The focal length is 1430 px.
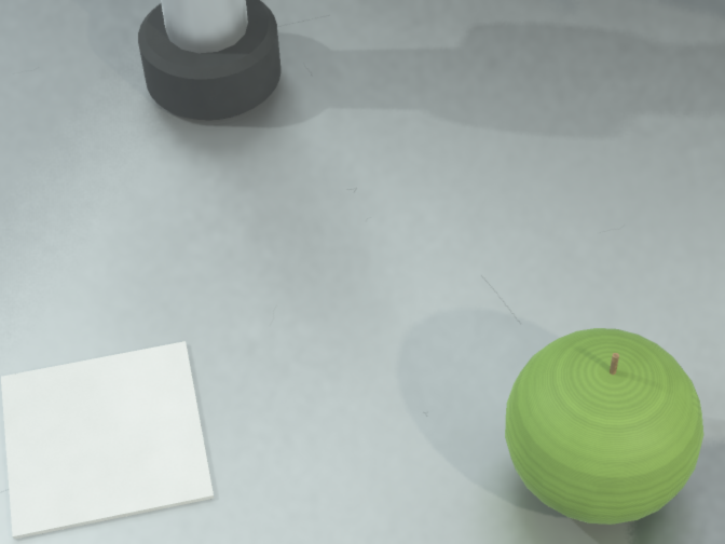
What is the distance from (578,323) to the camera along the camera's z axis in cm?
62.8

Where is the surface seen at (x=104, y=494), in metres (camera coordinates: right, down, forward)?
(-0.104, 0.090, 0.575)

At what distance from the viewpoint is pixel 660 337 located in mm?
622

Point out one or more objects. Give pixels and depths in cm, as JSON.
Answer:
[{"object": "tile", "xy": [103, 439], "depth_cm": 59.2}]

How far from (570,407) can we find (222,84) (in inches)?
10.51

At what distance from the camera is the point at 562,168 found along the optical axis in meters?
0.689

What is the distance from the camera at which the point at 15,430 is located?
59.6 centimetres

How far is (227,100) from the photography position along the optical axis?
704mm

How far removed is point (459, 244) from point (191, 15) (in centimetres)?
16.8

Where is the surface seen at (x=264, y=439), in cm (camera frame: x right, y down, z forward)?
(-4.1, 7.0, 59.2)

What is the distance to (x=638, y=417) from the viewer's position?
0.516m

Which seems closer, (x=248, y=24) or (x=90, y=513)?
(x=90, y=513)

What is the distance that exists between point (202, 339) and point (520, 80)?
0.733 ft

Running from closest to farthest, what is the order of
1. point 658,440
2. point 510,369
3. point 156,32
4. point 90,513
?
point 658,440 < point 90,513 < point 510,369 < point 156,32

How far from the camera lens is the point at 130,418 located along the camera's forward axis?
23.56 inches

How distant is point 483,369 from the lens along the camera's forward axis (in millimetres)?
613

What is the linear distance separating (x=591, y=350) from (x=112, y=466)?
0.659ft
